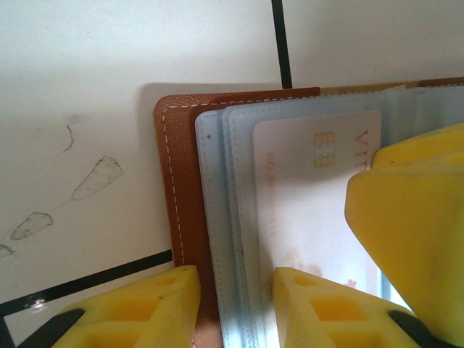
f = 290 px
**Question:** If every pixel's x were replaced by width minus x, which side would the white credit card at (x=304, y=196) land on, right or left?
**Answer:** Left.

**Question:** Which way should the camera turn, left or right, for the white credit card at (x=304, y=196) to leave the frame before whatever is at the centre of the current view does?
**Answer:** Left.

